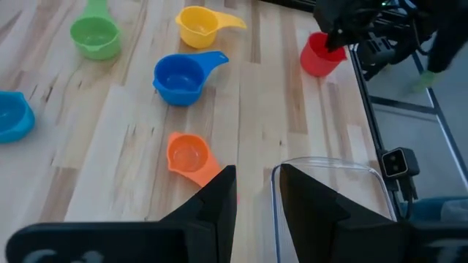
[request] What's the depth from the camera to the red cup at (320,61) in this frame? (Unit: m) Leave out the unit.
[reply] 0.469
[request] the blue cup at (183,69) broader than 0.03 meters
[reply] yes
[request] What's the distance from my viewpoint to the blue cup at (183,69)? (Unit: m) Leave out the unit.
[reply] 0.411
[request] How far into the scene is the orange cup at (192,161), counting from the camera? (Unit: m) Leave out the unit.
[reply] 0.351
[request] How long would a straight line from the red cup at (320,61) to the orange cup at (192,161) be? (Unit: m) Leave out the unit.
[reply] 0.320
